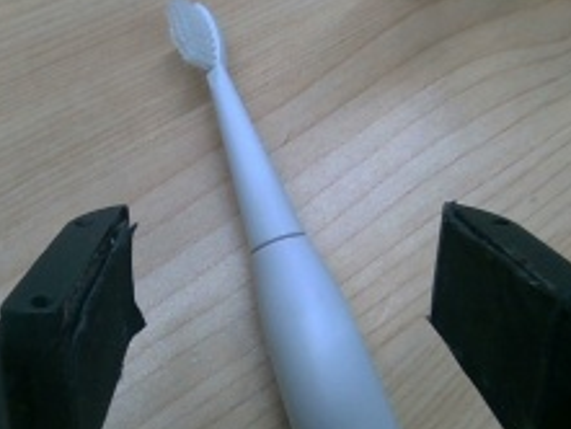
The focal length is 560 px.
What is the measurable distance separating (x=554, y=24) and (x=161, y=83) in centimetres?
13.5

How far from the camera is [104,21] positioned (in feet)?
0.59

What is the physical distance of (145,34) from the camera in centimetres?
18.1

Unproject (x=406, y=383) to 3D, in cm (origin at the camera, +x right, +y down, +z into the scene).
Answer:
(3.2, 4.6, 15.6)

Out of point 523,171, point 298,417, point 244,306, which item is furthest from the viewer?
point 523,171

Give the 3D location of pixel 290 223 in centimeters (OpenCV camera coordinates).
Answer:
(0.1, 0.2, 15.5)

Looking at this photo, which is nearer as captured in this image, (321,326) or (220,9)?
(321,326)

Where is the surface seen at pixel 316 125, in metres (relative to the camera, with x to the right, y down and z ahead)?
(0.009, -0.028, 0.178)

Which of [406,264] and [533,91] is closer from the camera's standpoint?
[406,264]

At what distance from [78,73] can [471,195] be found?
12.8 cm

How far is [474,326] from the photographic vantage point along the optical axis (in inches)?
3.66

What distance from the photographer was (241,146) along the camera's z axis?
0.16 meters

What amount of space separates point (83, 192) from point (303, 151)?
6.8 centimetres

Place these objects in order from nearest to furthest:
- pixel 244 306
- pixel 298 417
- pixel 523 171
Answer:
pixel 298 417, pixel 244 306, pixel 523 171

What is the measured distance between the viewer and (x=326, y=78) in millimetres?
184

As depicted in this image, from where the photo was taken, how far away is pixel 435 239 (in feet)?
0.56

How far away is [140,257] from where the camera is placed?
6.20 inches

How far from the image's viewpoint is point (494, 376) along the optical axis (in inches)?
3.45

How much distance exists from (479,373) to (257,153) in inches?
3.59

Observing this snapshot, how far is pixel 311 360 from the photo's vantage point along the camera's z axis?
0.450ft

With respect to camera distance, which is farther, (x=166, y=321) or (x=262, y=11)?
(x=262, y=11)

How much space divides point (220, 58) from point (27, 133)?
0.06 m

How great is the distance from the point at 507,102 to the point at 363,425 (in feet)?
0.38
